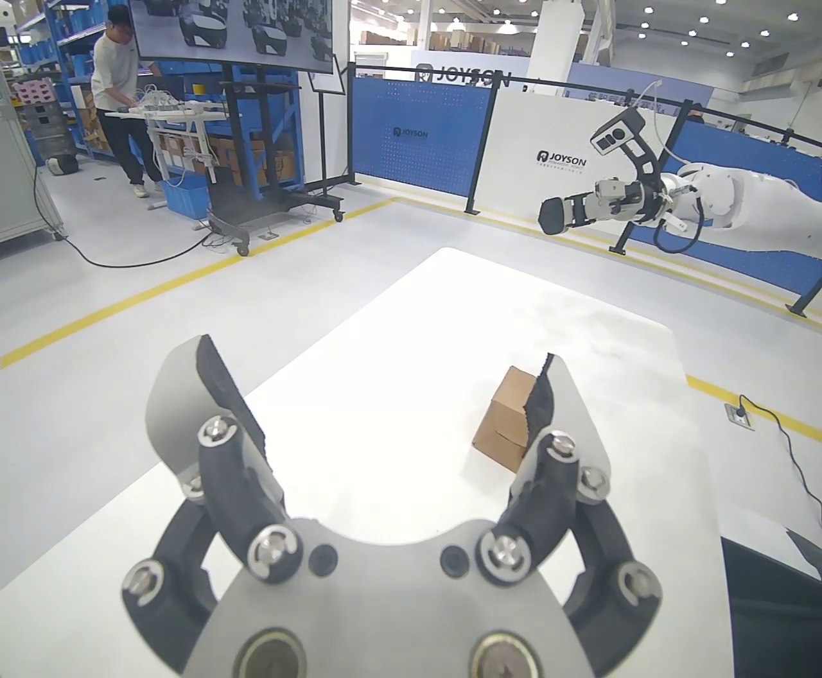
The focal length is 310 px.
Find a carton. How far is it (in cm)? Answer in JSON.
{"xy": [504, 417], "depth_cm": 34.1}
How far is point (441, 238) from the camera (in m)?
2.553
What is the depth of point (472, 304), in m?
0.658
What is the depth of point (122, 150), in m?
2.517
